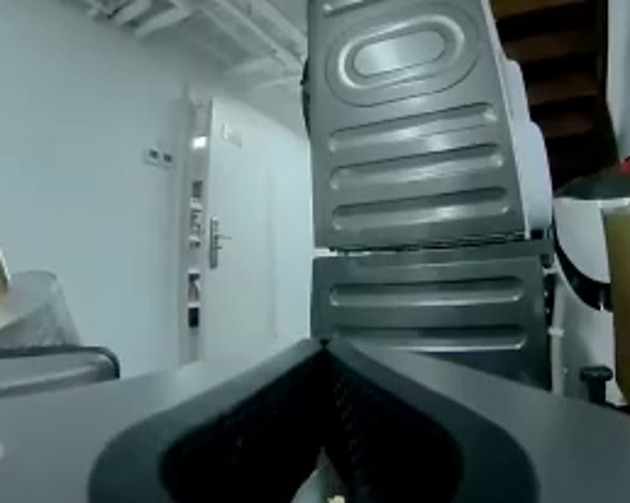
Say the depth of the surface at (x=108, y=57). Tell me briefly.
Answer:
Close to 1.75 m.
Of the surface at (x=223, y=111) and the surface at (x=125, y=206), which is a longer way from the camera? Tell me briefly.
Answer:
That's the surface at (x=223, y=111).
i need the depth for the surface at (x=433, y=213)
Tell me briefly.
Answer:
0.75 m, roughly.
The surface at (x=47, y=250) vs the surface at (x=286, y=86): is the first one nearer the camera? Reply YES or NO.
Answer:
YES
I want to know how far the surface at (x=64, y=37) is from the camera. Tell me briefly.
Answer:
Approximately 1.50 m.
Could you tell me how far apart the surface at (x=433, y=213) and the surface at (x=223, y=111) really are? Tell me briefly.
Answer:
About 2.15 m.
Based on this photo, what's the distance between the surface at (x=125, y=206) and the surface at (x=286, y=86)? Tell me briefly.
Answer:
My estimate is 2.06 m.
